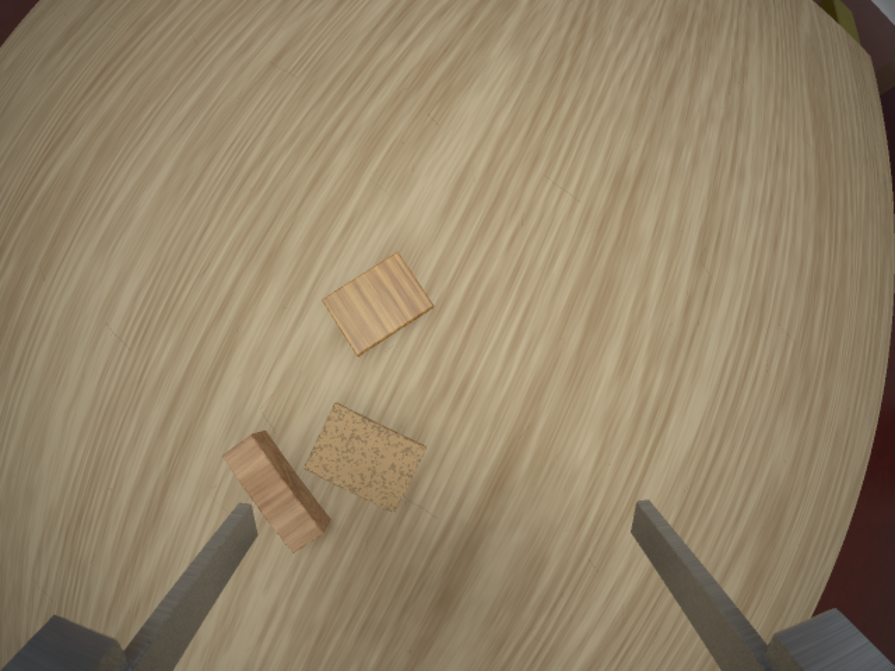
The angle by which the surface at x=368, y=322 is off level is 0 deg.
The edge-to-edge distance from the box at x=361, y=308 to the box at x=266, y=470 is 7.5 cm.
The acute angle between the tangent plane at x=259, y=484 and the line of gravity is 90 deg.
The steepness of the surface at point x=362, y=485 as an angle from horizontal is 0 deg.
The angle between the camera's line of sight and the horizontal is 81 deg.
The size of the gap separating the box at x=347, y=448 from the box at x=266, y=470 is 0.8 cm.
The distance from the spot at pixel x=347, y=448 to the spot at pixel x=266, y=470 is 5.0 cm.
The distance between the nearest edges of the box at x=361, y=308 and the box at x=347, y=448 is 3.1 cm.
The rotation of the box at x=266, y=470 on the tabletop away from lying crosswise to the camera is 54 deg.
